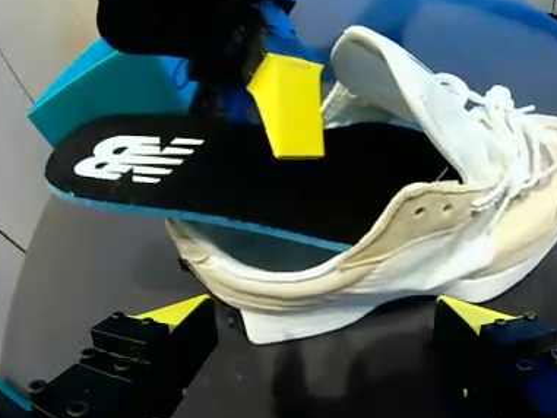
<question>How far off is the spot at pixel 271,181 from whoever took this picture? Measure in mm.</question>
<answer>125 mm, roughly.</answer>
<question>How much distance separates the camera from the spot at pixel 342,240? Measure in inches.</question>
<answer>I'd estimate 4.9 in.</answer>
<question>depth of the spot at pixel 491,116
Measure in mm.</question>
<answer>Looks like 124 mm.</answer>
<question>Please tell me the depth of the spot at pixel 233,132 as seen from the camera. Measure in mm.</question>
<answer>It's 133 mm away.</answer>
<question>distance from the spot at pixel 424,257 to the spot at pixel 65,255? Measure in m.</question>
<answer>They're about 0.427 m apart.</answer>
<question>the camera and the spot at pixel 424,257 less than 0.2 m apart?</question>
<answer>Yes.</answer>
